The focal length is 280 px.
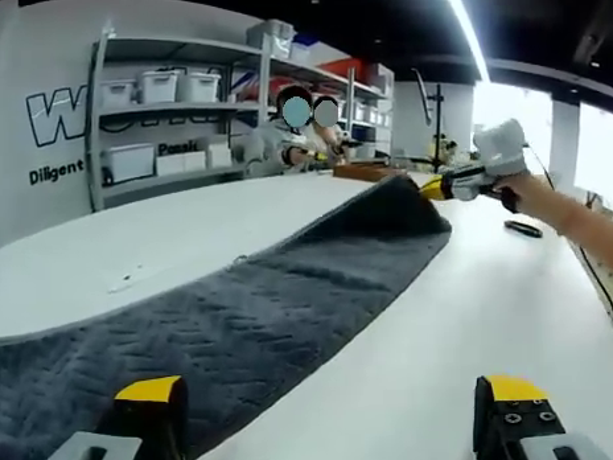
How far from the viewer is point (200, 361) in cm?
18.0

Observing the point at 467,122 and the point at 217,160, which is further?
the point at 467,122

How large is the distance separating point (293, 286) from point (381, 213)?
0.22m

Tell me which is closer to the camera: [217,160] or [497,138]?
[497,138]

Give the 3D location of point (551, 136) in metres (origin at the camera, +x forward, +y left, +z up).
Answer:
(3.757, -4.798, 2.061)

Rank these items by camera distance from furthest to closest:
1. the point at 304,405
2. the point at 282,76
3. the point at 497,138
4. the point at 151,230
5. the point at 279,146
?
the point at 282,76, the point at 279,146, the point at 151,230, the point at 497,138, the point at 304,405

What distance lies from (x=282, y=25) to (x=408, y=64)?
358.3 centimetres

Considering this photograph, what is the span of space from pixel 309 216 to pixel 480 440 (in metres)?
0.56

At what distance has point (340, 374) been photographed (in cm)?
18.6

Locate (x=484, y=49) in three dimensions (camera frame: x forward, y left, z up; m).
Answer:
(3.467, -3.029, 3.354)

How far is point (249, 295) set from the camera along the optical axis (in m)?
0.27

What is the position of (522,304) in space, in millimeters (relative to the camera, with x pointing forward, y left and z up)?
(257, -262, -85)

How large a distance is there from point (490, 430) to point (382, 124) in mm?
4853

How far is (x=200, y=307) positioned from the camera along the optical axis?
0.25 metres

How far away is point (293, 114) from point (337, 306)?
1524 millimetres

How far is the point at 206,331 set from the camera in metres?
0.21

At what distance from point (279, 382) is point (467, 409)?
13.4 cm

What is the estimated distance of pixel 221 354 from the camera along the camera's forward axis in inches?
7.43

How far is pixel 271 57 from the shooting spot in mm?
2374

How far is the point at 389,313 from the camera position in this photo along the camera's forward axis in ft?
0.86

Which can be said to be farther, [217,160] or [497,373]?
[217,160]

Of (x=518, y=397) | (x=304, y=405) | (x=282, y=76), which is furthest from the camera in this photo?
(x=282, y=76)

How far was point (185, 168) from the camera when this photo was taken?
7.249 feet
